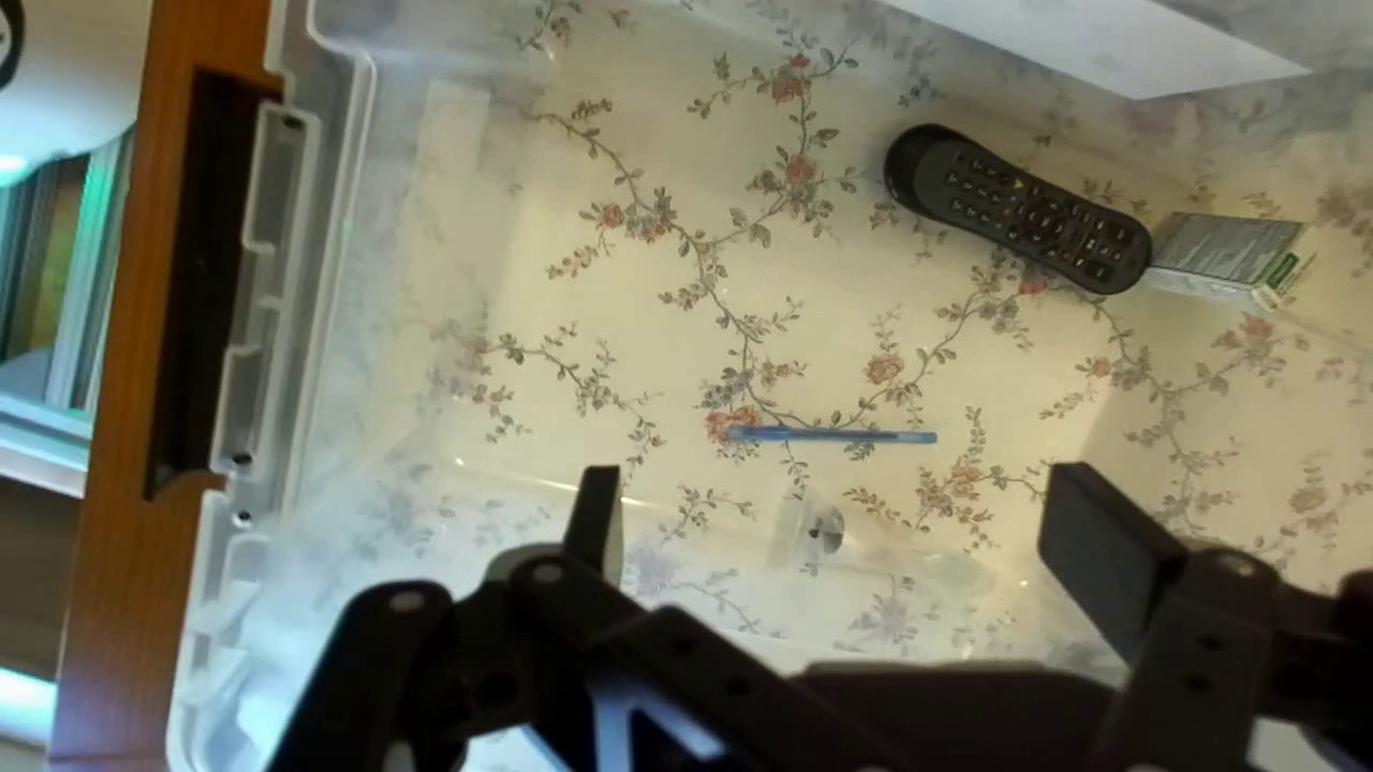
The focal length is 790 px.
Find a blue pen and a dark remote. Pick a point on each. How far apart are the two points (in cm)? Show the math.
Blue pen: pixel (831, 433), depth ≈ 55.2 cm
Dark remote: pixel (1015, 209), depth ≈ 48.3 cm
Offset across the image ≈ 17.3 cm
Depth offset = 55.2 - 48.3 = 6.9 cm
Distance = √(offset across the image² + depth offset²) = √(17.3² + 6.9²) = 18.6 cm
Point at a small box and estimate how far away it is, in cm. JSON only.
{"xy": [1224, 253], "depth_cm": 45.1}
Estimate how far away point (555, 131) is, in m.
0.471
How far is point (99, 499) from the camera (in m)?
0.409
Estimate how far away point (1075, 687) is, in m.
0.095
